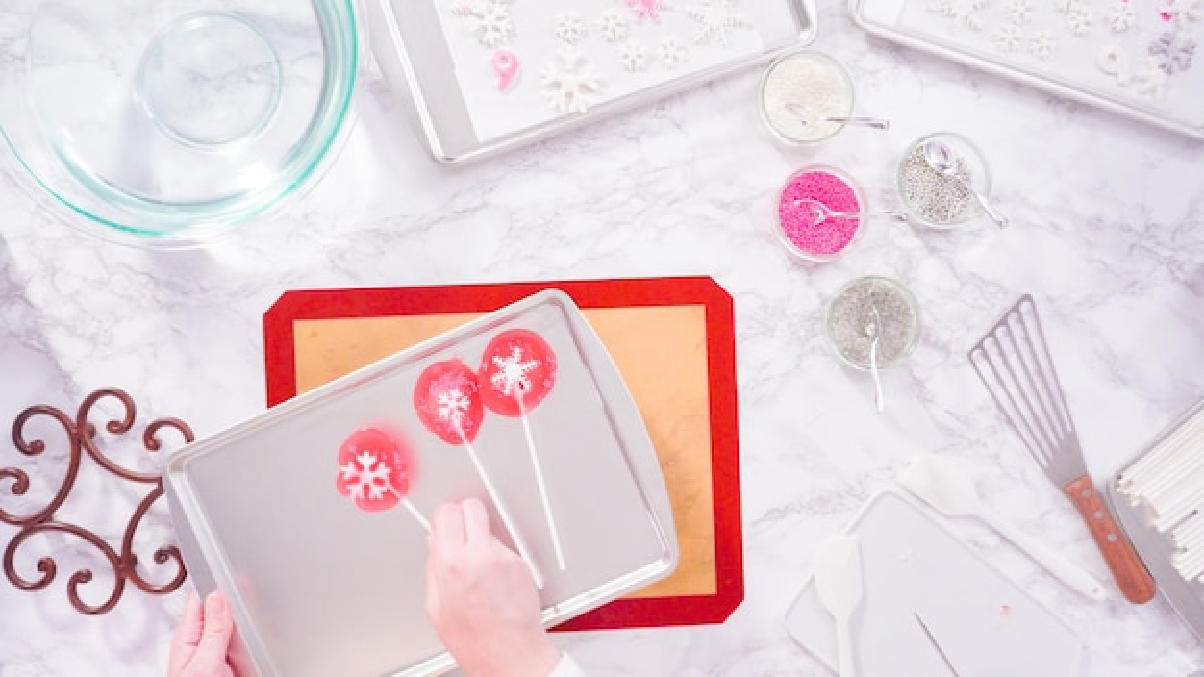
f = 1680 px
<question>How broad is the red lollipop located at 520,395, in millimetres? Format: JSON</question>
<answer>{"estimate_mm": 43}</answer>
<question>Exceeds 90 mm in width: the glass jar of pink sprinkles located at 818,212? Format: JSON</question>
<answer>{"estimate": false}</answer>
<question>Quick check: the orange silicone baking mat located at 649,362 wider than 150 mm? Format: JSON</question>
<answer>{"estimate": true}</answer>
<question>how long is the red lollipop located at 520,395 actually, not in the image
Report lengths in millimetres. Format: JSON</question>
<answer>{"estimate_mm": 147}</answer>
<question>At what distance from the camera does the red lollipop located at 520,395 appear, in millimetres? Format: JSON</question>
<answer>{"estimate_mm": 1004}</answer>
